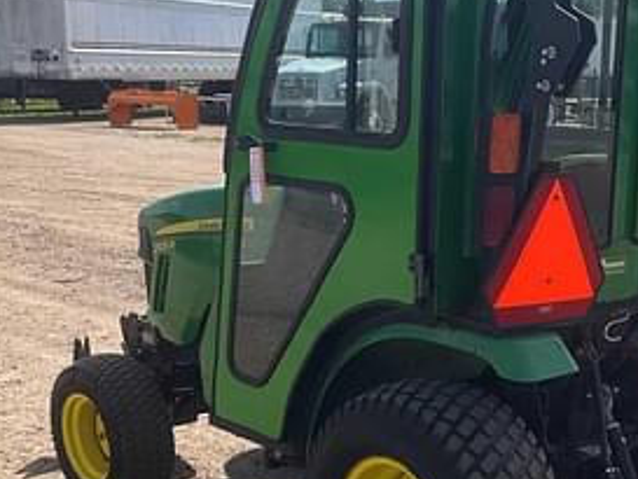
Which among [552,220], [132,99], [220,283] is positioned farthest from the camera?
[132,99]

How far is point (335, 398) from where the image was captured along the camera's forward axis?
161 inches

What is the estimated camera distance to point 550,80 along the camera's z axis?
310 centimetres

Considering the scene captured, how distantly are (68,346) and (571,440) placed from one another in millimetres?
4496

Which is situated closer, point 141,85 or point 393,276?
point 393,276

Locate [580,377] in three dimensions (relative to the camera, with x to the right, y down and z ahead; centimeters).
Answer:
(82, 43, 381)

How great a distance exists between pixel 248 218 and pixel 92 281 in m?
5.58

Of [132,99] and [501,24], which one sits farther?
[132,99]

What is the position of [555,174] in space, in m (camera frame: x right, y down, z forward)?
(0.63, -0.18, 3.32)

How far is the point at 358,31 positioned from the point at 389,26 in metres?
0.14

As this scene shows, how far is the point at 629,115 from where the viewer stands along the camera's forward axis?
3.81 m

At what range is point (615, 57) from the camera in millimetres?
3747

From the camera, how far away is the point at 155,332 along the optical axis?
505 cm

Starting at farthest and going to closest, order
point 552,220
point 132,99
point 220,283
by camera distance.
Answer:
point 132,99, point 220,283, point 552,220

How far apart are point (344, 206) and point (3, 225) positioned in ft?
30.0

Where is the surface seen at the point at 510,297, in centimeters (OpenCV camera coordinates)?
(52, 16, 332)

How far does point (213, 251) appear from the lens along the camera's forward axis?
4697 mm

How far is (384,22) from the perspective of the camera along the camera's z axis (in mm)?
3596

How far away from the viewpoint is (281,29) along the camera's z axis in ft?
13.0

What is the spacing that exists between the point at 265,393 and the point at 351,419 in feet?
2.37

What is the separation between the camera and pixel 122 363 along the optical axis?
4.92 metres

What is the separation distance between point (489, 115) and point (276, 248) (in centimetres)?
100

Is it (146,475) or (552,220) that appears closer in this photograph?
(552,220)
